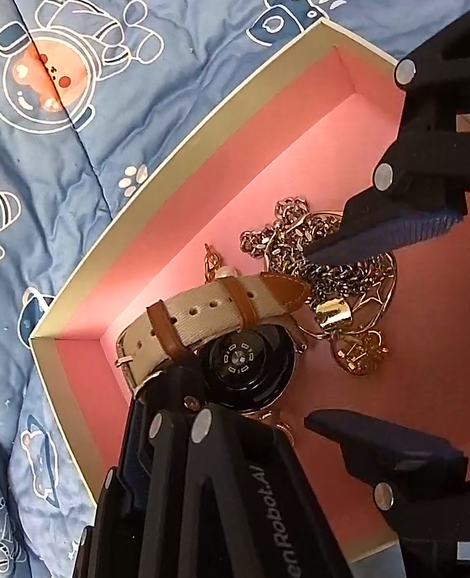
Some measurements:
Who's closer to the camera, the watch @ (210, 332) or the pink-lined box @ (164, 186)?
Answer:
the watch
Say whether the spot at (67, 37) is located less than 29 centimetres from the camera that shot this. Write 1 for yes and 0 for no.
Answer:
1
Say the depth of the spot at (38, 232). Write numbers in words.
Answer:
twenty-one centimetres
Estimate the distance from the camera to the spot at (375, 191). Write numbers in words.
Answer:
eight centimetres
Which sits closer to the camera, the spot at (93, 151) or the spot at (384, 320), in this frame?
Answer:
the spot at (384, 320)
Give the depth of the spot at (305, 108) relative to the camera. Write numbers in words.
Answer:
fifteen centimetres
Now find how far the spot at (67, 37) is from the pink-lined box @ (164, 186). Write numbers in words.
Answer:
twelve centimetres
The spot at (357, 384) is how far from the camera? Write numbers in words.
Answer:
fourteen centimetres
